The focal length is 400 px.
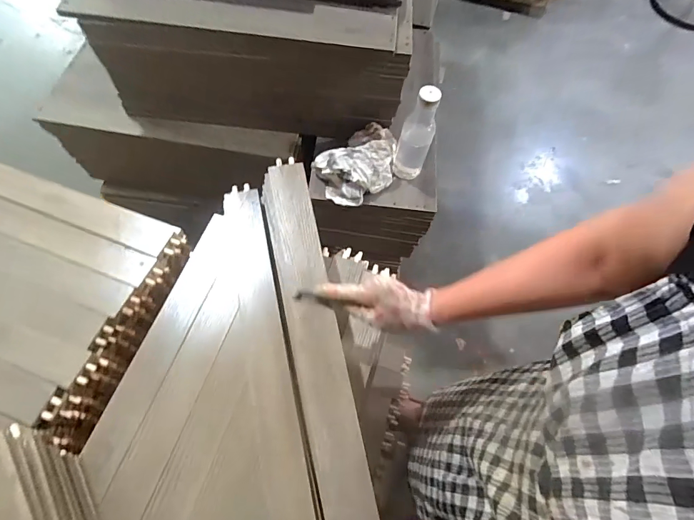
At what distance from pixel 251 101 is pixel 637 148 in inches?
60.32

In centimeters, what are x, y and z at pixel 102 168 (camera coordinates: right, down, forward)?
(-59.9, -22.5, 97.7)

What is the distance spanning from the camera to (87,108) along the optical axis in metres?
0.871

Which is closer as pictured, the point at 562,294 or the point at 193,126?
the point at 562,294

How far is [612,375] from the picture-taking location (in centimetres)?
24.9

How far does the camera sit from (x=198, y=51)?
0.718 m

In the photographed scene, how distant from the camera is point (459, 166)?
1.608 m

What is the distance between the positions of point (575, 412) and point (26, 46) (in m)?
2.242

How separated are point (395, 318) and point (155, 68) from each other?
0.657 meters

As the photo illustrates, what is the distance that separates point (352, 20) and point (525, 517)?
29.32 inches

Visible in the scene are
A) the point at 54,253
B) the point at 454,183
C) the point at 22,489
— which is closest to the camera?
the point at 22,489

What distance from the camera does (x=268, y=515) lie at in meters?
0.534

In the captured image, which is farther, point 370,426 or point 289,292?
point 370,426

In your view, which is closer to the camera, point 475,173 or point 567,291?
point 567,291

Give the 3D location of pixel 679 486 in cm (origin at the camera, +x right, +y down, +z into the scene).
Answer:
(16.5, 11.2, 19.8)

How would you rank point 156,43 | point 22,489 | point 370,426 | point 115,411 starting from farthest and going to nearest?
point 370,426, point 156,43, point 115,411, point 22,489

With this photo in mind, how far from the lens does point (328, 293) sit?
1.740 ft

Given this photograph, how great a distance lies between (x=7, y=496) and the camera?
409 millimetres

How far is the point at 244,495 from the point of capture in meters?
0.539

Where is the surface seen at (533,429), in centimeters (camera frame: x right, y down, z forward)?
(19.4, 17.6, 41.4)

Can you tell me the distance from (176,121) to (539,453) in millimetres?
892

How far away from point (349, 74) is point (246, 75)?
0.197 metres

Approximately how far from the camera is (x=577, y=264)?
1.343ft
